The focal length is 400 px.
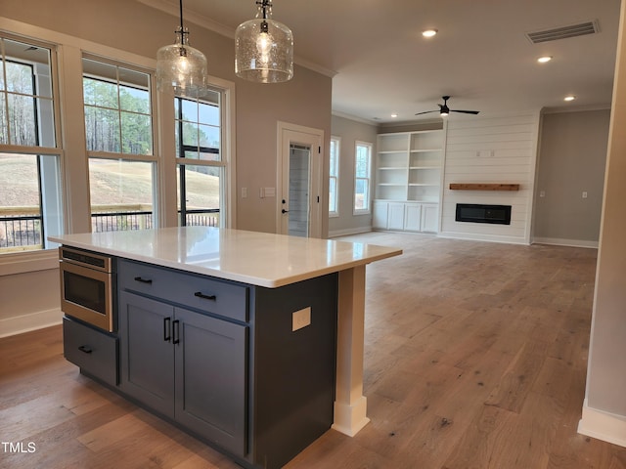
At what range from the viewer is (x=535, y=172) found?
823 centimetres

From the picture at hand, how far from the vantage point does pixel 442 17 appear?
388 centimetres

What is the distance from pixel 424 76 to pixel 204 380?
5566 mm

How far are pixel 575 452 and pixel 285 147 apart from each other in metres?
4.26

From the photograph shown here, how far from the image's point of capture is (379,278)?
5227 millimetres

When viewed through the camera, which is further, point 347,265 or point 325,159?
point 325,159

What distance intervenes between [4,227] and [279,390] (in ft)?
8.94

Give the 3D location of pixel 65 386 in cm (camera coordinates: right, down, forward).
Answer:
(-145, 89, 235)

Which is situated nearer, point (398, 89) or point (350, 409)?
point (350, 409)

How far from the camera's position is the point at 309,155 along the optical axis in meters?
5.69

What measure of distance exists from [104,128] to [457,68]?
4.50m

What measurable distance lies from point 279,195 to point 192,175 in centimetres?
127

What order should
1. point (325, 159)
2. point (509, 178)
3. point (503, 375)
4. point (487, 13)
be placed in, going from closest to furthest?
point (503, 375) → point (487, 13) → point (325, 159) → point (509, 178)

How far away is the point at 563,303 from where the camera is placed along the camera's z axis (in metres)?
4.30

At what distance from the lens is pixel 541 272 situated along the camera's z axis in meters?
5.84

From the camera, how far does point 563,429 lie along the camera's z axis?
2.03 meters

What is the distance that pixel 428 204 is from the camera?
32.5 ft

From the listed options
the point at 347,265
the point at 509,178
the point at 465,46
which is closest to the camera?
the point at 347,265

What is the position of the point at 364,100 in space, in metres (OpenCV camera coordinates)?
(0.98, -2.57, 7.70)

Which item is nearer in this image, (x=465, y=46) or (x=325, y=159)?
(x=465, y=46)

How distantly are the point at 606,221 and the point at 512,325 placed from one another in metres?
1.97

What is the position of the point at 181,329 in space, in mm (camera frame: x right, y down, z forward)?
(-581, 422, 1781)

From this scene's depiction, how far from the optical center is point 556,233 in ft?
27.9
